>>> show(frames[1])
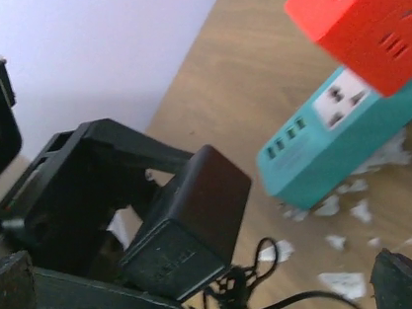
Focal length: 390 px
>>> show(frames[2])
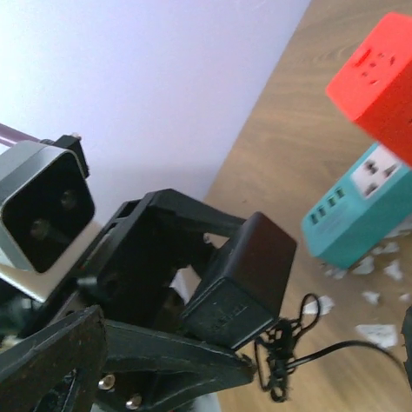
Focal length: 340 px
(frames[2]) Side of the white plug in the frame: right.
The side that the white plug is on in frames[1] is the right.
